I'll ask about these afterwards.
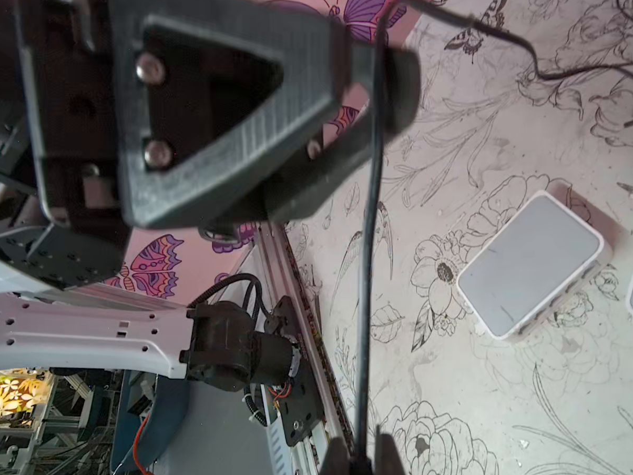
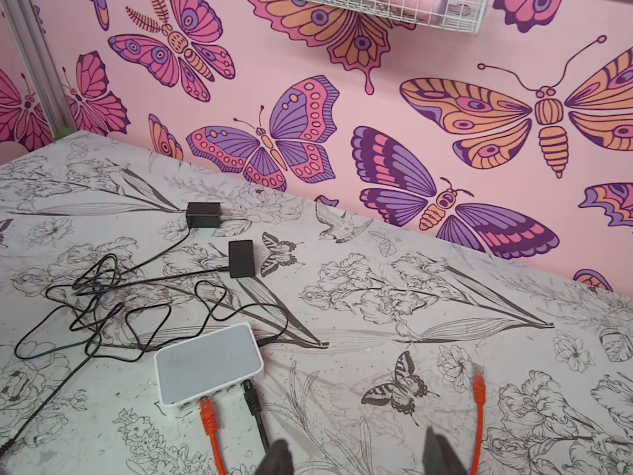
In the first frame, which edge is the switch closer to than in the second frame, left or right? Right
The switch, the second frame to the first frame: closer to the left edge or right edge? Right edge
